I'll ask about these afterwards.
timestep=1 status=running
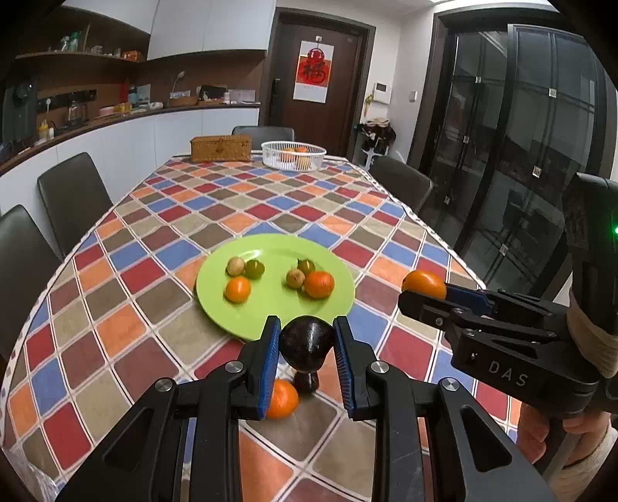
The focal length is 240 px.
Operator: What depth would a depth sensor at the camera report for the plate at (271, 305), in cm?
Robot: 30.4 centimeters
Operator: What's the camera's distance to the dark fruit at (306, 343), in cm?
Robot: 10.4 centimeters
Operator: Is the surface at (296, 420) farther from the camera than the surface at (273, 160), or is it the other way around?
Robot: The surface at (273, 160)
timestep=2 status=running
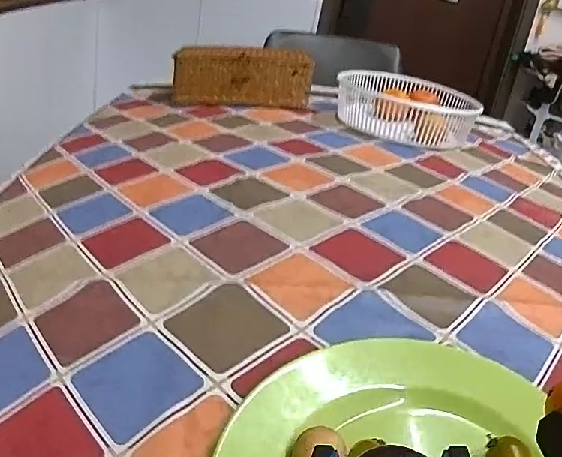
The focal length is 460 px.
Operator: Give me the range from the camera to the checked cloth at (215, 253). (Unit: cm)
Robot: 39.4 centimeters
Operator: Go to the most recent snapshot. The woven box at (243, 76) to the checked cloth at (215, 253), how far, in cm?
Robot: 50.9 centimeters
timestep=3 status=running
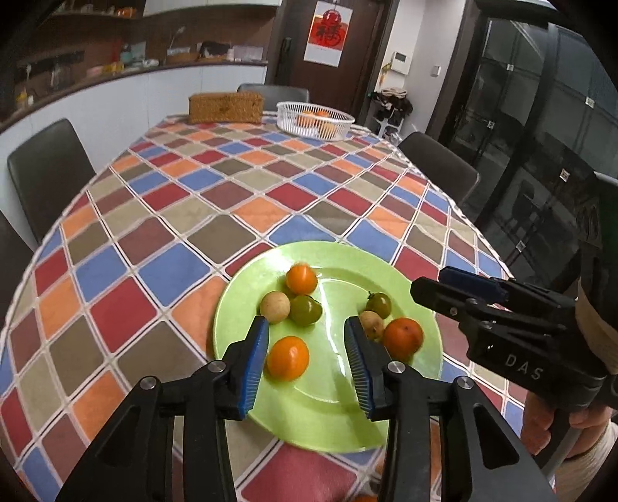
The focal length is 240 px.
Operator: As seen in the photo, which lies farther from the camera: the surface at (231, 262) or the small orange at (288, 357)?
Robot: The surface at (231, 262)
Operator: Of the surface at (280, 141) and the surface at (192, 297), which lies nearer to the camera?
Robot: The surface at (192, 297)
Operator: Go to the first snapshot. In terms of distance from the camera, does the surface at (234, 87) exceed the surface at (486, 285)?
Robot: Yes
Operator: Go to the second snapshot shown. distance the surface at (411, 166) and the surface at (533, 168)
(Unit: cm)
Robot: 28.1 centimeters
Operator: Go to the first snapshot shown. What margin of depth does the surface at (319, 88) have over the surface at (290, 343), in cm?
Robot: 181.2 centimeters
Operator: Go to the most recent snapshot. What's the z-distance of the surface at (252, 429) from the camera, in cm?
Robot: 14.6 centimeters
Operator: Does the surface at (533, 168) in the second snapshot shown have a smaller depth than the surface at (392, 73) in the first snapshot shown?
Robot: Yes
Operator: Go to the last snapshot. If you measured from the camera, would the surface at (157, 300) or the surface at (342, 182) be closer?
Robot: The surface at (157, 300)
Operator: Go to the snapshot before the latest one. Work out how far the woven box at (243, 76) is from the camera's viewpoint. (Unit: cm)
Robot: 80.8 centimeters
